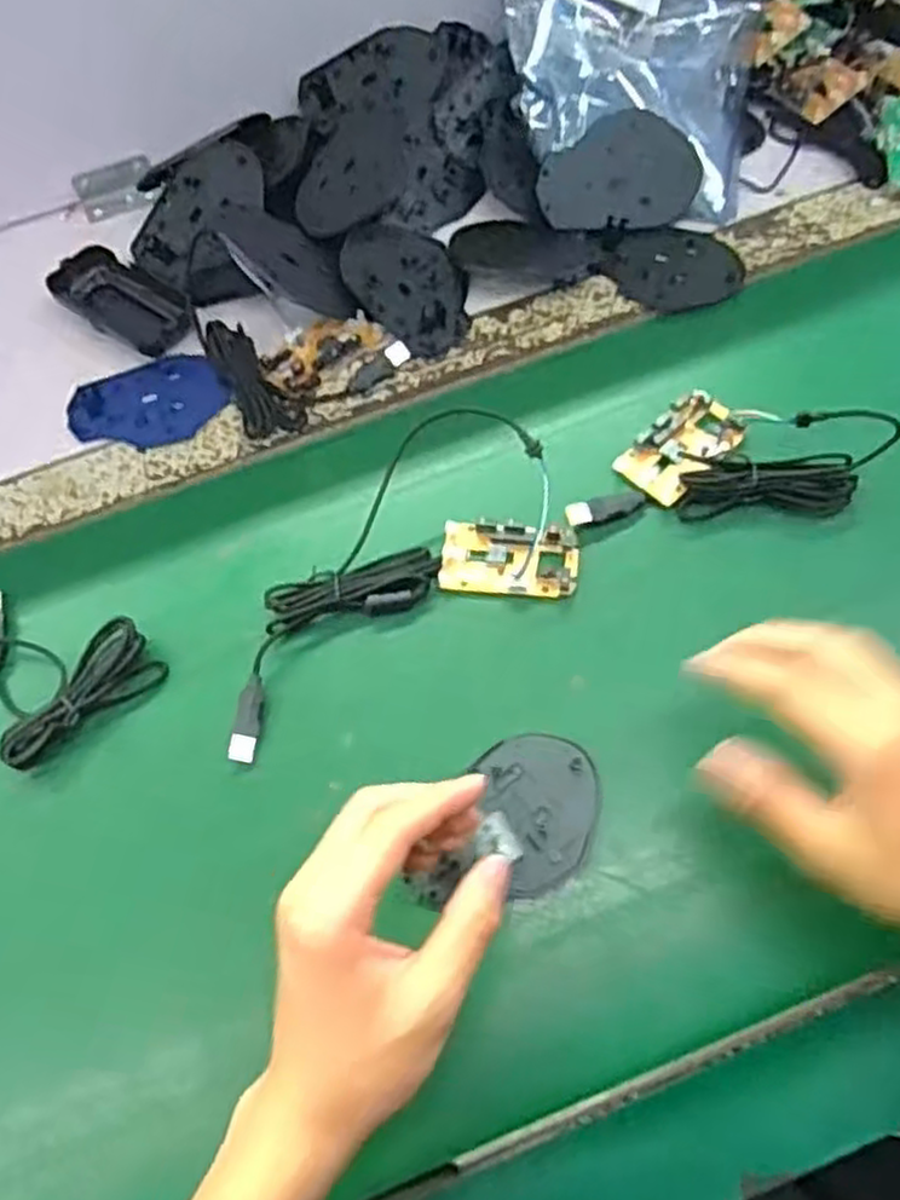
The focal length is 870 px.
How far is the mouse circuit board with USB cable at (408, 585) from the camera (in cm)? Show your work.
Edge pixels: (227, 749), (580, 561)
Physical size ≈ 23.2 cm
Apparent size = √((580 − 227)² + (749 − 561)²) = 400 px
Depth = focal length × physical size ÷ apparent size = 870 × 23.2 ÷ 400 = 50.5 cm
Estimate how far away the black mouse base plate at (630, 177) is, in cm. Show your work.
Edge pixels: (538, 172), (703, 172)
Physical size ≈ 11.4 cm
Apparent size = 703 − 538 = 165 px
Depth = focal length × physical size ÷ apparent size = 870 × 11.4 ÷ 165 = 60.1 cm
